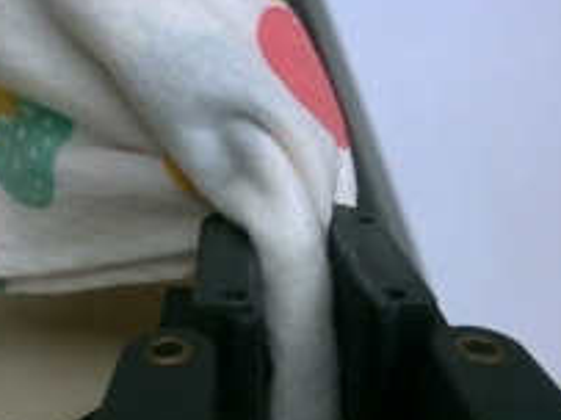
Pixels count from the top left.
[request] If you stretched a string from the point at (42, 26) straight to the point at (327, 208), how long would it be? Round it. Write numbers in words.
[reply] Five centimetres
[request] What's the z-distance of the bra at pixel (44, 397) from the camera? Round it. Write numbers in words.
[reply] Not in frame
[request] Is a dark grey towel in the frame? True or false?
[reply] False
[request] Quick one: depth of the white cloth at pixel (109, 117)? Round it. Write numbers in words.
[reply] Nine centimetres
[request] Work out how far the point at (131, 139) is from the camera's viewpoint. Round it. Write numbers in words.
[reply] Nine centimetres
